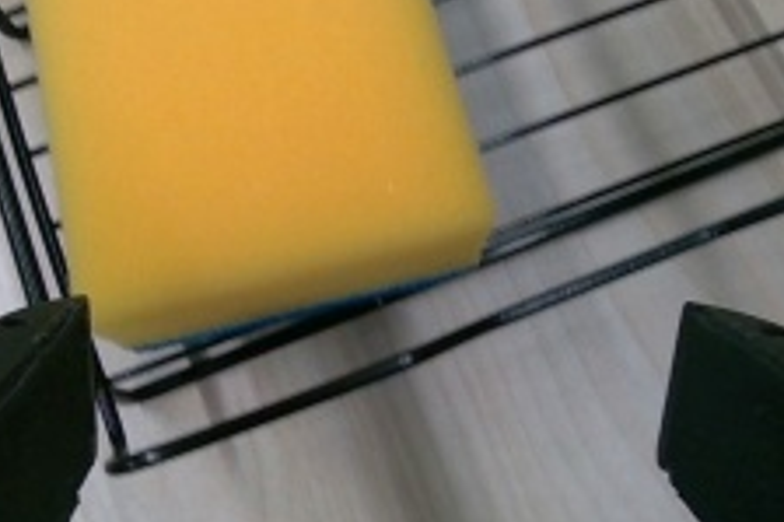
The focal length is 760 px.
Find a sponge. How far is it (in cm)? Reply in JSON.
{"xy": [239, 75], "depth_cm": 12.9}
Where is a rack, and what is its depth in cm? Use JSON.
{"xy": [680, 75], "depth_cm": 19.4}
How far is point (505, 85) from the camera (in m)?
0.20
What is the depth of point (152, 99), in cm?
12.9
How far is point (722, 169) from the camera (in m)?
0.19
